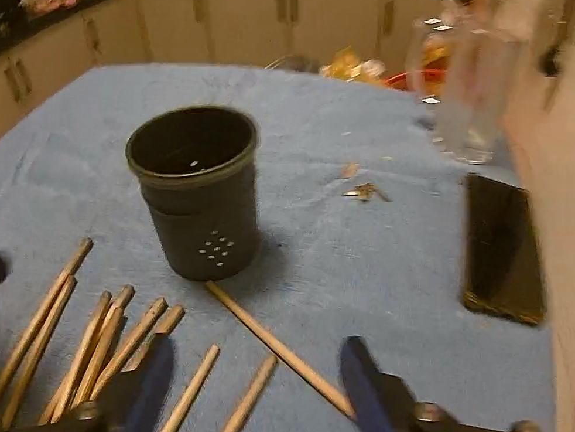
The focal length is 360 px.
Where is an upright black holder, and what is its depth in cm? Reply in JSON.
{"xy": [198, 196], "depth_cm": 19.6}
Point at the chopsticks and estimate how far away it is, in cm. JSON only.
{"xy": [108, 349], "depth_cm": 22.2}
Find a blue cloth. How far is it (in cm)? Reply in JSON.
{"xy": [365, 255], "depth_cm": 26.4}
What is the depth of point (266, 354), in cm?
21.8
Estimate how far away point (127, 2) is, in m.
1.263
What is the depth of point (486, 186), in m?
0.297
